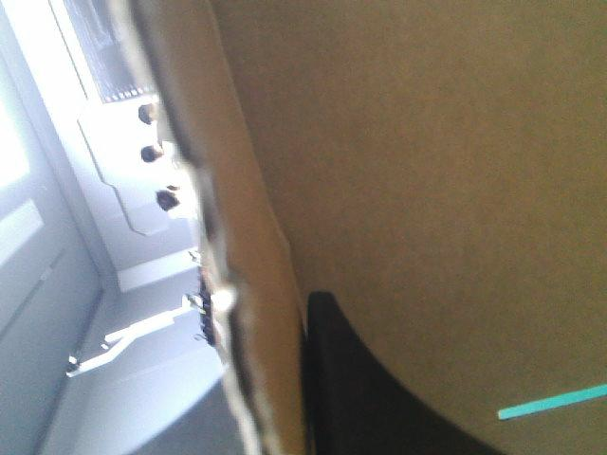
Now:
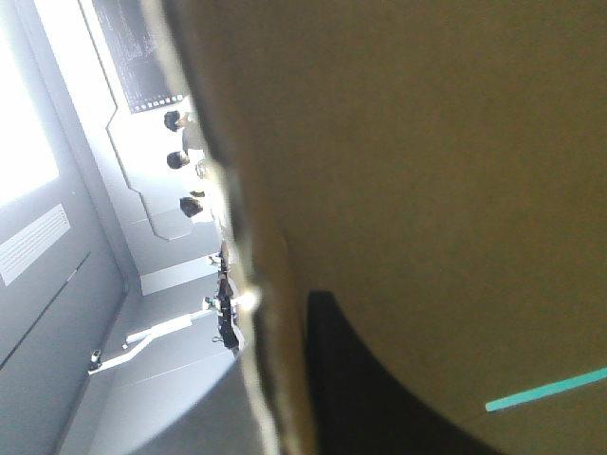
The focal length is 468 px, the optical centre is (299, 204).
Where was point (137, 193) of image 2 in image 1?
[112, 188]
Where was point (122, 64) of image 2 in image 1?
[92, 54]
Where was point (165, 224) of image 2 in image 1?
[142, 218]
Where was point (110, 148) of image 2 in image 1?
[82, 141]
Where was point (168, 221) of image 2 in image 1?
[145, 215]
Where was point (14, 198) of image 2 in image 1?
out of view
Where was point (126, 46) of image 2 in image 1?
[95, 34]
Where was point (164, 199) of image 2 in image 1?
[140, 193]
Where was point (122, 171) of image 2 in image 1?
[95, 164]
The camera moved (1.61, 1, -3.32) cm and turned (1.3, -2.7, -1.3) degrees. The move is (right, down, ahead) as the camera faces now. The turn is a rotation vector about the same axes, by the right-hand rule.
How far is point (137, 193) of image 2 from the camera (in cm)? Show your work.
Match in image 1: (112, 188)
Lens distortion: small
With the camera's turn undone = (112, 188) rotated by (-1.3, 2.7, 1.3) degrees = (138, 195)
Shift in y = 195 - 193 = 2 px, too small to triangulate
Depth by eye: about 322.1 cm
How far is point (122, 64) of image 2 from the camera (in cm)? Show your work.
Match in image 1: (92, 54)
Lens distortion: small
With the camera's turn undone = (92, 54) rotated by (-1.3, 2.7, 1.3) degrees = (122, 64)
Shift in x = 122 - 122 = 0 px, too small to triangulate
Depth by eye: about 313.0 cm
